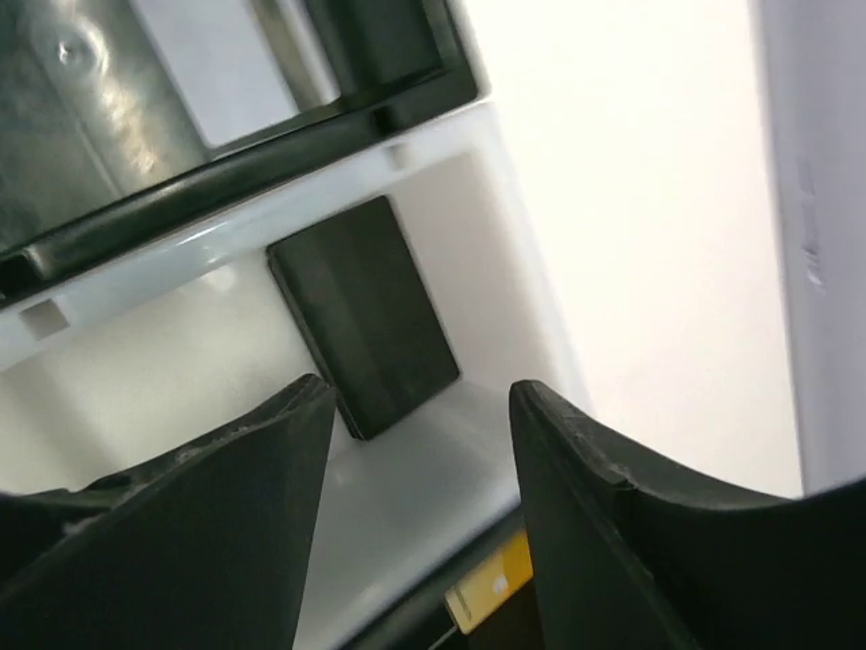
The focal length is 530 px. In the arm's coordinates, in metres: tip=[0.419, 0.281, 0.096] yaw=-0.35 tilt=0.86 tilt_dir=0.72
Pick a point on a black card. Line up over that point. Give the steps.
Black card: at (363, 316)
Going straight down, the gripper lands at: (335, 345)
Error right in the picture ≈ 0.012 m
Error up in the picture ≈ 0.012 m
Picture right, in the arm's axes = (cos(yaw), sin(yaw)) = (cos(-0.35), sin(-0.35)) = (0.939, -0.343)
Picture up, in the arm's axes = (-sin(yaw), cos(yaw)) = (0.343, 0.939)
Move = error right × picture right + error up × picture up = 0.012 × (0.939, -0.343) + 0.012 × (0.343, 0.939) = (0.015, 0.007) m
New position = tip + move = (0.419, 0.281) + (0.015, 0.007) = (0.434, 0.288) m
Distance to move = √(0.015² + 0.007²) = 0.017 m
Lined up already (within 0.02 m)? 0.017 < 0.02, so yes
